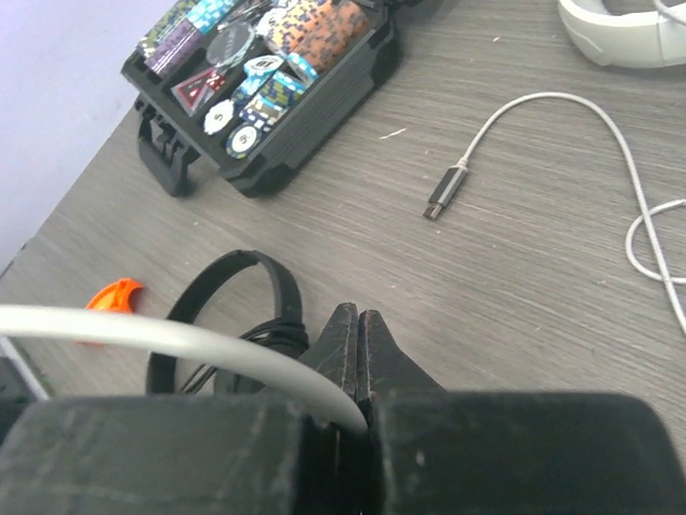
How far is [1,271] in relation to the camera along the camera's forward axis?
27.44 inches

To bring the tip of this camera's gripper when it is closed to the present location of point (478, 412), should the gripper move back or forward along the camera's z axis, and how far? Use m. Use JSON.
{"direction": "back", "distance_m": 0.116}

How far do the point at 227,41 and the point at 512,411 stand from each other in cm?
53.1

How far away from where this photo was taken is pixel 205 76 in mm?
502

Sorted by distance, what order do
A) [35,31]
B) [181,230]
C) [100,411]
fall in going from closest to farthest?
[100,411], [181,230], [35,31]

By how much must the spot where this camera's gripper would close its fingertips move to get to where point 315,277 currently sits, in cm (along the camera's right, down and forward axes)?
(-2.7, -0.3, 23.5)

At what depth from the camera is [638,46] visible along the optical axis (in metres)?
0.289

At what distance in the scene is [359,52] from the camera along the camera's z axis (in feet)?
1.332

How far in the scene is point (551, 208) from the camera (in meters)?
0.314

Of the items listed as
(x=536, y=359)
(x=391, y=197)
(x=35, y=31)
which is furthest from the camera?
(x=35, y=31)

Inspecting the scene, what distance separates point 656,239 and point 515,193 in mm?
97

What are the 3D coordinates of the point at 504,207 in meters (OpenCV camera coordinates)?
(0.117, -0.036, 0.331)

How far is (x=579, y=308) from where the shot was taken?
27.8 centimetres

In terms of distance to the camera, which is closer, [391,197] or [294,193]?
[391,197]

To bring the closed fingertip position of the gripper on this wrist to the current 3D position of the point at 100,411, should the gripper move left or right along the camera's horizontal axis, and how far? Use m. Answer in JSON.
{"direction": "left", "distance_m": 0.023}

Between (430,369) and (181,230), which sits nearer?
(430,369)

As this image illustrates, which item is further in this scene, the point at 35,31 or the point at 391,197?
the point at 35,31

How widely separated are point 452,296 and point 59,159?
2.091 feet

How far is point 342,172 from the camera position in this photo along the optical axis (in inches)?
16.57

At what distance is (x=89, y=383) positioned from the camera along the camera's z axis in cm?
45.8

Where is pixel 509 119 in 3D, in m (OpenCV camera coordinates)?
(0.132, -0.109, 0.361)

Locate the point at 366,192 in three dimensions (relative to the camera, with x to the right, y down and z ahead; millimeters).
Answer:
(20, -55, 397)

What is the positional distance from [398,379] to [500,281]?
243 millimetres

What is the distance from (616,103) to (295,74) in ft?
0.889

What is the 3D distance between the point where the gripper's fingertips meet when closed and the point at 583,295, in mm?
196

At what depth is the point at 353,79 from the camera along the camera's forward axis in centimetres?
41.8

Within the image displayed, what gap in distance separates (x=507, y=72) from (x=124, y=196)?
0.449 metres
